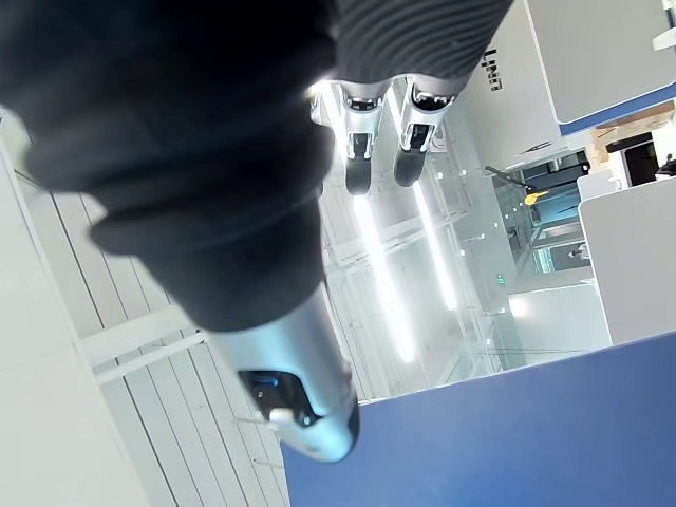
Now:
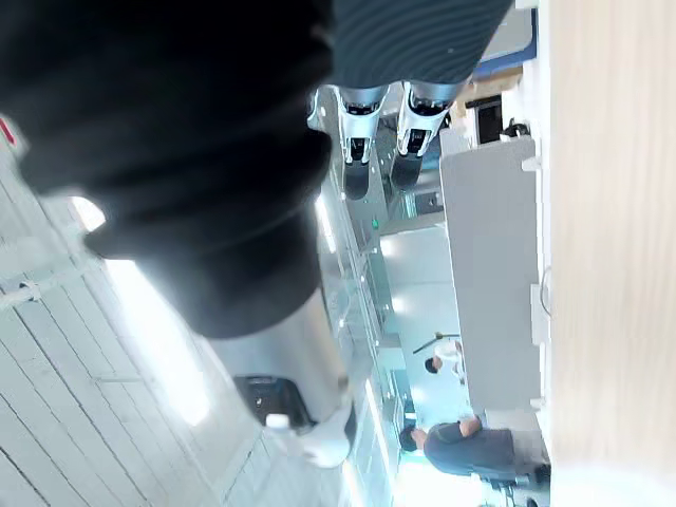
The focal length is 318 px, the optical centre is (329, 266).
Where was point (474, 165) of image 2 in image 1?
[620, 204]
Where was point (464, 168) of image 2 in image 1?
[606, 209]
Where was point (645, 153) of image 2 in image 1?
out of view
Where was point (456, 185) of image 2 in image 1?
[599, 228]
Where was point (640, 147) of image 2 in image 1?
out of view
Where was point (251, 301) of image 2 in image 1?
on the gripper
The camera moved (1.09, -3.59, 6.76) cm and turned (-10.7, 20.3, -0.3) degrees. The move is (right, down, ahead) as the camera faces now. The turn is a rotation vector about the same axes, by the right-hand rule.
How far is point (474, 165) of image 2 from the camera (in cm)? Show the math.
In image 1: (620, 204)
Lens distortion: small
With the camera's turn undone = (620, 204) rotated by (10.7, -20.3, 0.3) degrees = (467, 160)
Shift in x = 467 - 474 = -7 px, too small to triangulate
Depth: about 104.1 cm
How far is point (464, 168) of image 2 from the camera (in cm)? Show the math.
In image 1: (606, 209)
Lens distortion: small
With the camera's turn undone = (606, 209) rotated by (10.7, -20.3, 0.3) degrees = (457, 164)
Shift in x = 457 - 464 = -7 px, too small to triangulate
Depth: about 105.8 cm
